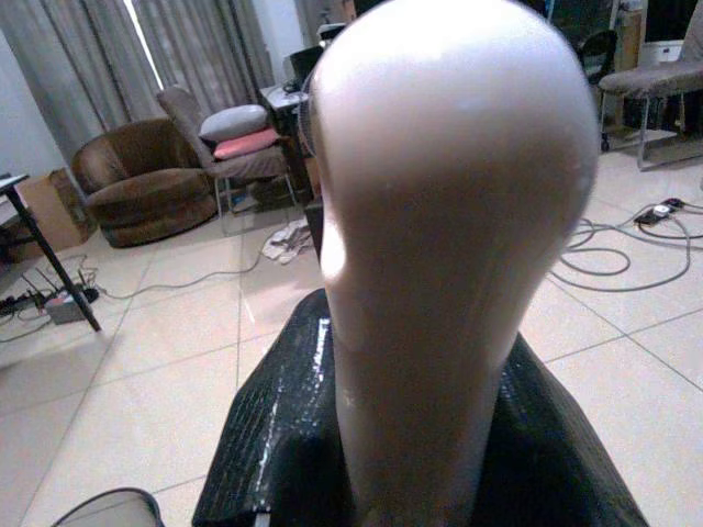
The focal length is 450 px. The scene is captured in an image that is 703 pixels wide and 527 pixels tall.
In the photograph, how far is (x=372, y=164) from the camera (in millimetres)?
50

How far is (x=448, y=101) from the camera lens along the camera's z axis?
4.7 centimetres

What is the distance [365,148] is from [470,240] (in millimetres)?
16

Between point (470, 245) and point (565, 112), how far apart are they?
0.02 m

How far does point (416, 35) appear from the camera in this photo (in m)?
0.05

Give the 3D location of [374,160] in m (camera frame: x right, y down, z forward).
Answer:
(0.002, -0.012, 0.050)

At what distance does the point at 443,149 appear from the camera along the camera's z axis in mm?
48

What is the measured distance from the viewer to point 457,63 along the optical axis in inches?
1.90

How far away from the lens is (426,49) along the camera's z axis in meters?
0.05

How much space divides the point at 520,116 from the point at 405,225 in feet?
0.06

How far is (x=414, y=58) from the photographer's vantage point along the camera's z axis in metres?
0.05

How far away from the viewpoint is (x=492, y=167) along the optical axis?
4.9cm

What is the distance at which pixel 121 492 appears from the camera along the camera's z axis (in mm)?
857

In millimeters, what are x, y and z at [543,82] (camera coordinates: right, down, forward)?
(21, -20, 49)

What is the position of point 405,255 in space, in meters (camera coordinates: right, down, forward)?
(0.006, -0.001, 0.054)
